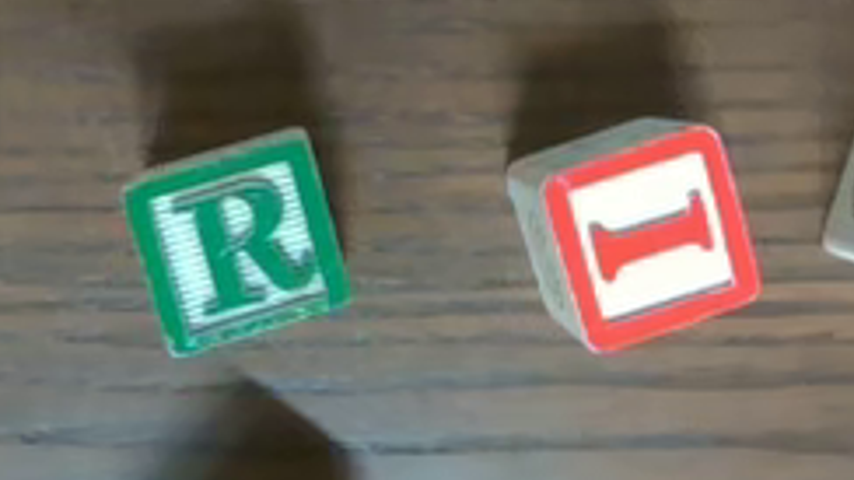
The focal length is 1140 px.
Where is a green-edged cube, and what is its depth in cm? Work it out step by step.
Pixel: (239, 254)
Endpoints: (147, 269), (328, 214)
Size in the image = sqrt((328 - 147)^2 + (269 - 214)^2) = 189 px
Physical size ≈ 2.9 cm
Depth = focal length * physical size / size in the image = 1140 * 2.9 / 189 = 17.5 cm
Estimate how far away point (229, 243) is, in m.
0.177
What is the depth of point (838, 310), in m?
0.220
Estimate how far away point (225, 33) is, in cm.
20.4
